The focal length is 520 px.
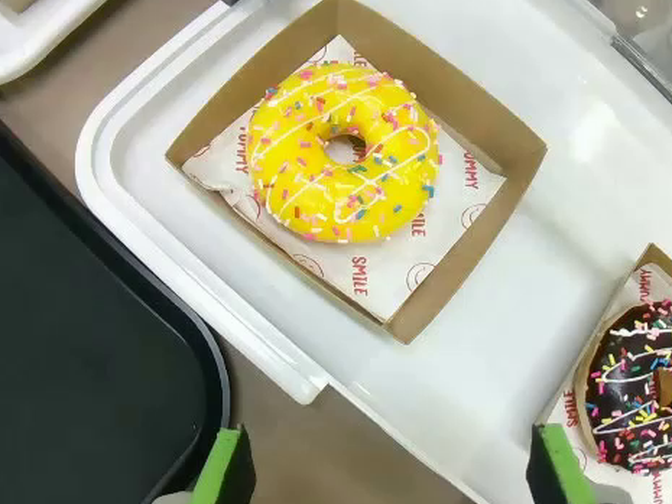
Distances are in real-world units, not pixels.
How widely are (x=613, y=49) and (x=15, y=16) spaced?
0.387 metres

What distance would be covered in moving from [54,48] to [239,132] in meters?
0.145

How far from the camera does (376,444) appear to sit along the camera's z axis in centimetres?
23.9

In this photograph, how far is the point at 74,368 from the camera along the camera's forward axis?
23.3 cm

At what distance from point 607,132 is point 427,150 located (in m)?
0.139

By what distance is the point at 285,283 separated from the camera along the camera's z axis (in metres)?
0.242

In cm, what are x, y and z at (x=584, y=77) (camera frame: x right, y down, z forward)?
(15.7, -11.4, 29.5)

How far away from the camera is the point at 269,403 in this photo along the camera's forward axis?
0.786 ft

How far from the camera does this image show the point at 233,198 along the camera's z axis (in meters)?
0.239

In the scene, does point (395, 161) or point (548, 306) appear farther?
point (548, 306)

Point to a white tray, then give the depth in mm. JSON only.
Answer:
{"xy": [544, 295], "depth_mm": 258}

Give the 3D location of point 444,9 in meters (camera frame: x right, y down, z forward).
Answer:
(0.065, -0.150, 0.294)

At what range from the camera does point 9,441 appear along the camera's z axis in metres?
0.222

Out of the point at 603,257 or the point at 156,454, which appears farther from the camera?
the point at 603,257

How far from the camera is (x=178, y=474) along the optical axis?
0.226 metres

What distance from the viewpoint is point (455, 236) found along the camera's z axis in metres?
0.259

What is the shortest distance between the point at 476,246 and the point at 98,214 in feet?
0.581
